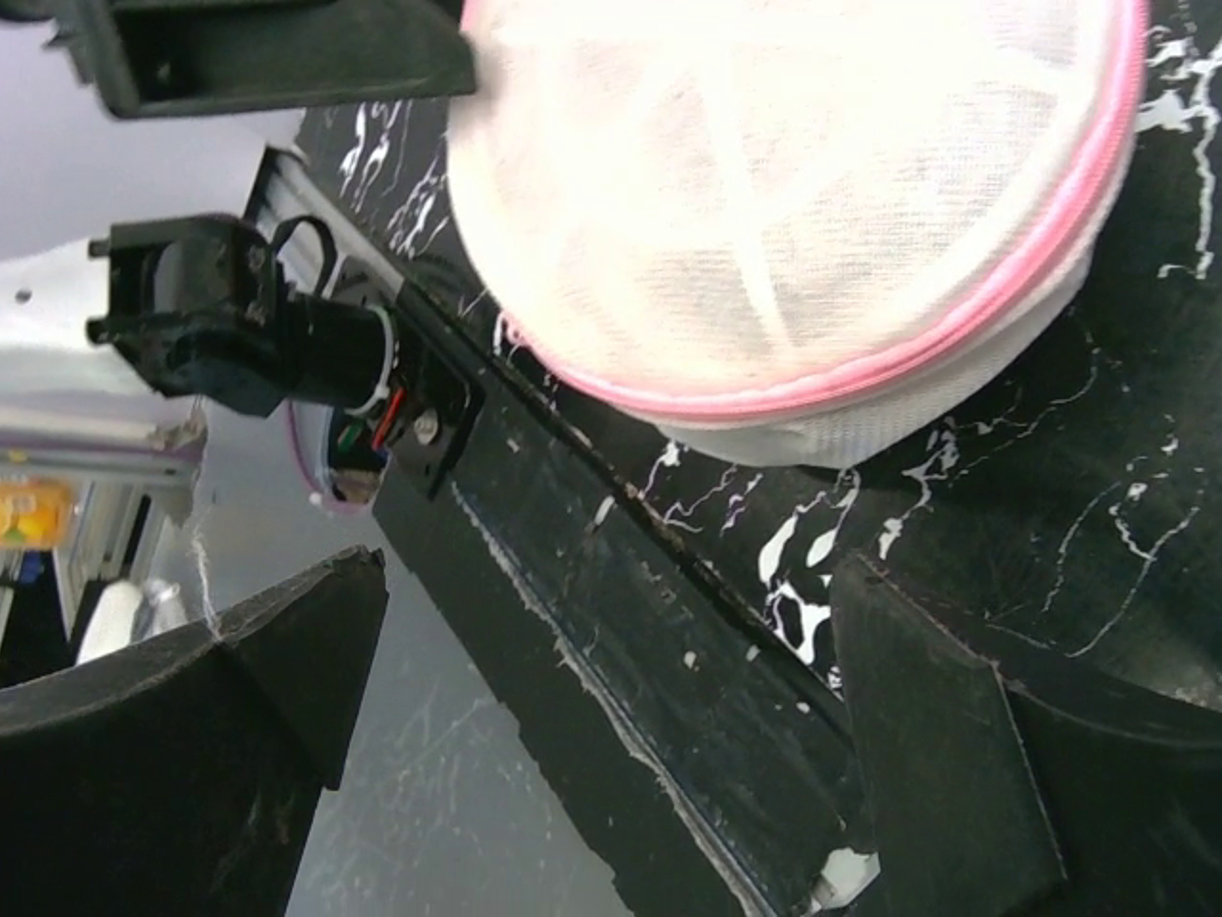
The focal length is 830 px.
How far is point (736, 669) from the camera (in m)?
0.300
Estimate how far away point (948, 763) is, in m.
0.093
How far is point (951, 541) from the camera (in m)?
0.246
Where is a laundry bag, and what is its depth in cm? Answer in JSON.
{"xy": [787, 186], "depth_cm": 16.0}
